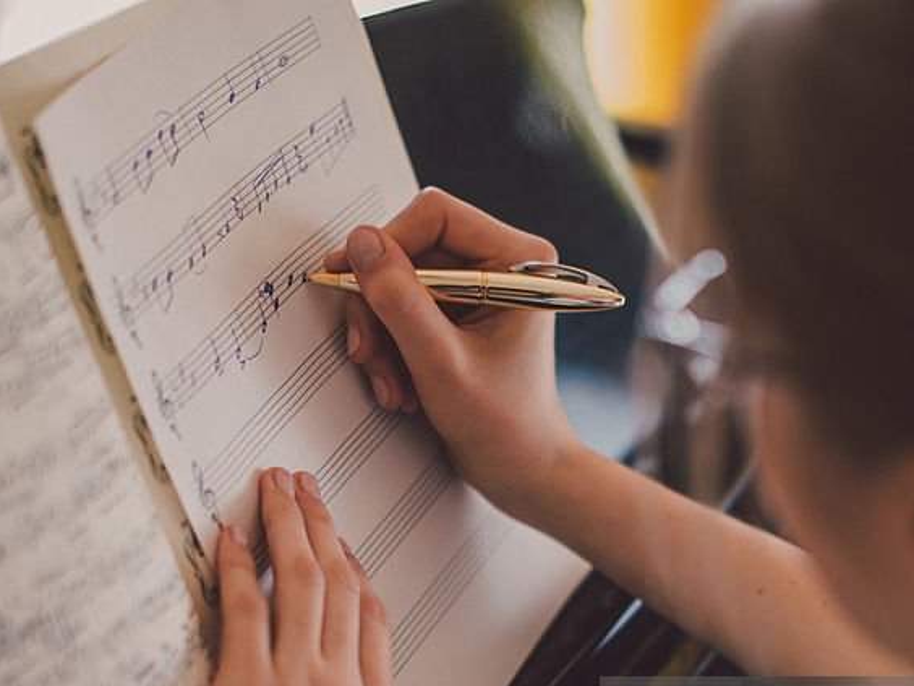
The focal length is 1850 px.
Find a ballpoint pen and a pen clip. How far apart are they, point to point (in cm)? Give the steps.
Ballpoint pen: pixel (506, 286), depth ~ 69.8 cm
Pen clip: pixel (564, 274), depth ~ 71.4 cm
Gap in the image plane ~ 2.4 cm
Depth gap = 71.4 - 69.8 = 1.6 cm
Total distance = sqrt(gap in the image plane**2 + depth gap**2) = sqrt(2.4**2 + 1.6**2) = 2.9 cm
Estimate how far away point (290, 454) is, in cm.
63.9
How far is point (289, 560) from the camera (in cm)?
61.4
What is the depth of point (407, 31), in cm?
75.9
